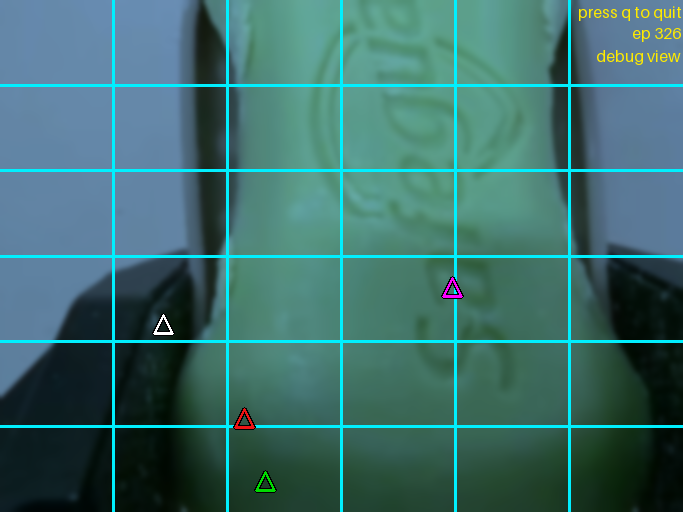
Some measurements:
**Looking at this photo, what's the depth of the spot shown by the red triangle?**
about 2.8 inches

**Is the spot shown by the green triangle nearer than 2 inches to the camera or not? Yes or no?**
no

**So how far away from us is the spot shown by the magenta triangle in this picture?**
about 2.9 inches

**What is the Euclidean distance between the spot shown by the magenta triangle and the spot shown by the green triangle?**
about 1.0 inches

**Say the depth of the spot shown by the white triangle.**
about 3.1 inches

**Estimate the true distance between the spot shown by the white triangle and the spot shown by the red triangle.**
about 0.6 inches

